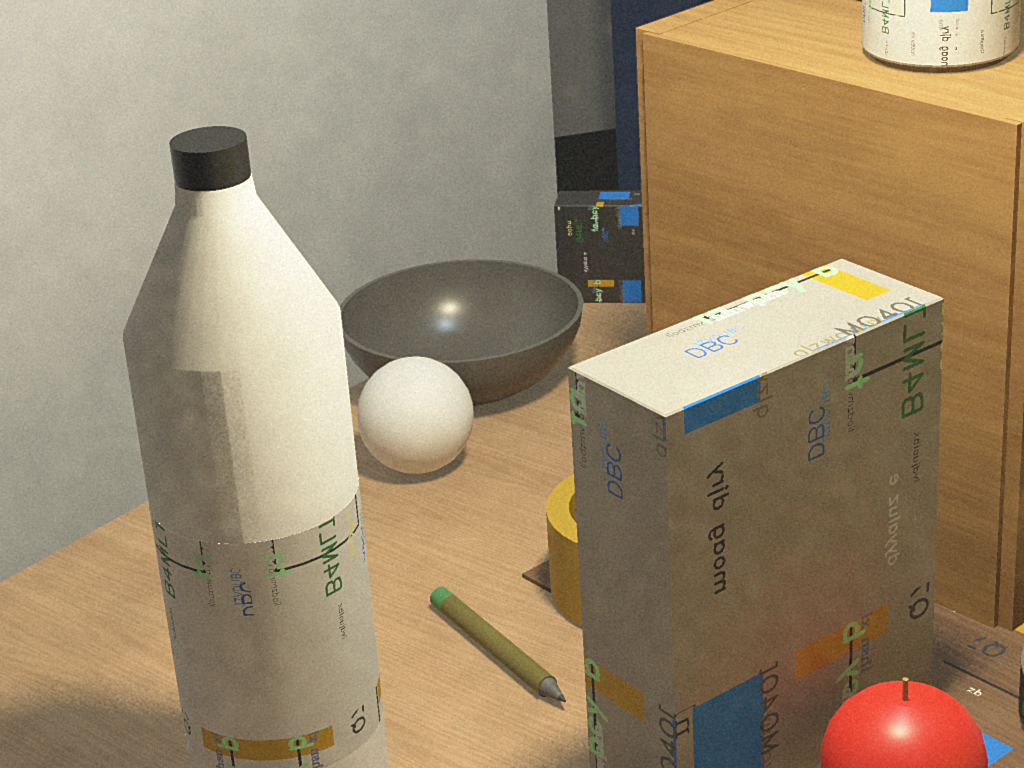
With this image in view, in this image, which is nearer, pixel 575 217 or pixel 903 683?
pixel 903 683

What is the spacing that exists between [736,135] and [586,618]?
0.908 ft

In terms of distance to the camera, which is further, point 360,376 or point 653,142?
point 360,376

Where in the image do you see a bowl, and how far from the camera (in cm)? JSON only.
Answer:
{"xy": [466, 322], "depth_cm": 136.6}

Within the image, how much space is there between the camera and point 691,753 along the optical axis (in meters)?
0.89

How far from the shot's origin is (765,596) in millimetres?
887

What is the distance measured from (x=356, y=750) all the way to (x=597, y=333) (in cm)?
51.0

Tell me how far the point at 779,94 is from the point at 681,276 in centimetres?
13.3

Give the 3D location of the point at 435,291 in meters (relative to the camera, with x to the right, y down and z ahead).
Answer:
(-0.049, -0.060, 1.368)

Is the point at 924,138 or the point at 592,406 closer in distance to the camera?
the point at 592,406

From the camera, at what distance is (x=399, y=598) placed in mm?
1101

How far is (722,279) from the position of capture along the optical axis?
109.4 centimetres

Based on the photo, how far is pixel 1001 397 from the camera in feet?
3.23

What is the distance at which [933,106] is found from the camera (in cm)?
95.3

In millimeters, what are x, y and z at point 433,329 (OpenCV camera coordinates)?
(-50, -35, 1362)

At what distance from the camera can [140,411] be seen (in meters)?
0.85

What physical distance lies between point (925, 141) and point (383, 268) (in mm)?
627

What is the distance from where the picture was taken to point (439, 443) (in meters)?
1.19

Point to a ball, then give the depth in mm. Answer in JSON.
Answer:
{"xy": [415, 415], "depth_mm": 1180}
